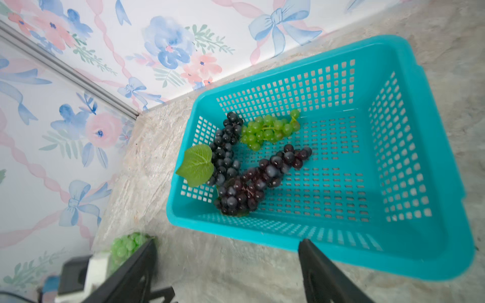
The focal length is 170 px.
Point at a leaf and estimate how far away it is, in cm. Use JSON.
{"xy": [196, 169], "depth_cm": 30.2}
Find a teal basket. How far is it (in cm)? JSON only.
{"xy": [374, 195], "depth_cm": 24.7}
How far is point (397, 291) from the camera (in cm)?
21.4
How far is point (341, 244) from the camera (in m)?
0.172
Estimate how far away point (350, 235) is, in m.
0.203
